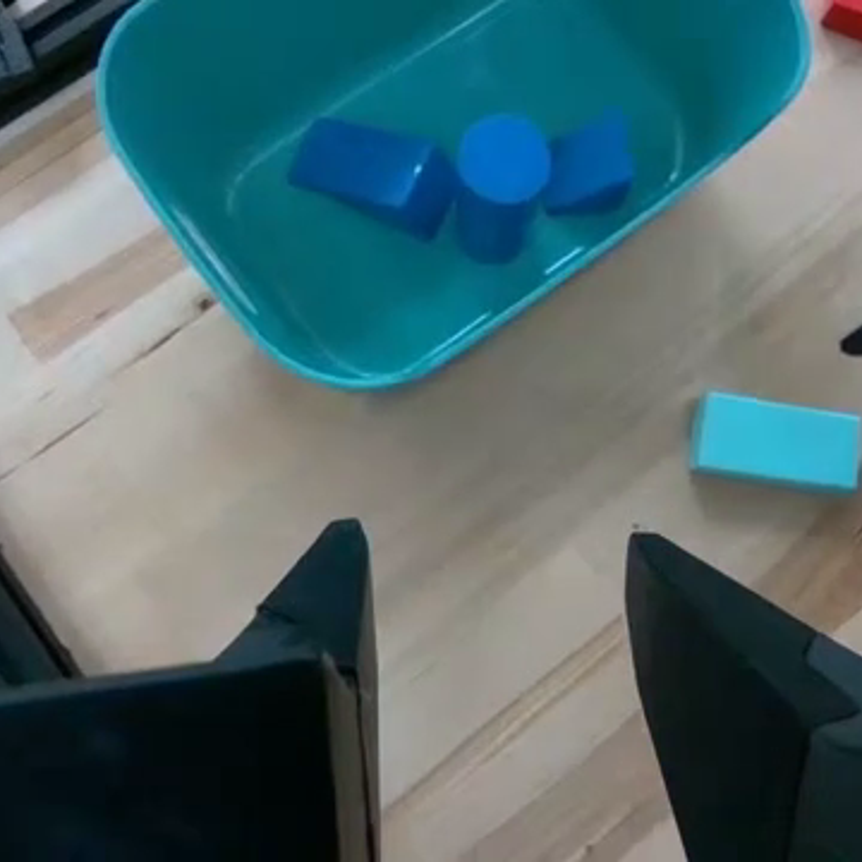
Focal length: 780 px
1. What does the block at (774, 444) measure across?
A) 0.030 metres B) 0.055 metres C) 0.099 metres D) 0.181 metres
A
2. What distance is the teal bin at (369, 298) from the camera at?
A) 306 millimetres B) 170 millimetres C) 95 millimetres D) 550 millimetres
A
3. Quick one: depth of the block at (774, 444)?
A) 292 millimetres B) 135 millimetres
A
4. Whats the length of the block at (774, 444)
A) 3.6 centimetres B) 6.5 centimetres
B
